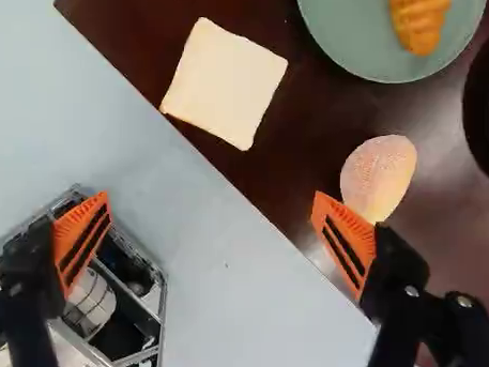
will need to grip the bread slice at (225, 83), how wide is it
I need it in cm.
I'd put it at 10.9 centimeters.
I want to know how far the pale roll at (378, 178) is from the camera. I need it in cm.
I'd estimate 27.8 centimeters.
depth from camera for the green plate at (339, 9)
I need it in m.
0.295 meters from the camera.
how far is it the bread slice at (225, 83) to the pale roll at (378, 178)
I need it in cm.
Around 19.8 centimeters, point to point.
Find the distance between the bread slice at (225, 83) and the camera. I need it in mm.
Maybe 281 millimeters.
